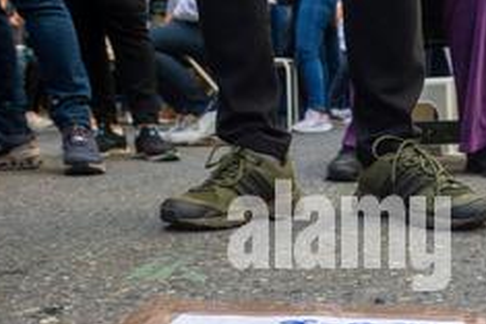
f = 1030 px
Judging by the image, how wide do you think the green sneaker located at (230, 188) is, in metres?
0.10m
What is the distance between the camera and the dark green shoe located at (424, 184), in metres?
1.33m
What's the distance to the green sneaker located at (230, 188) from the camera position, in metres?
1.35m
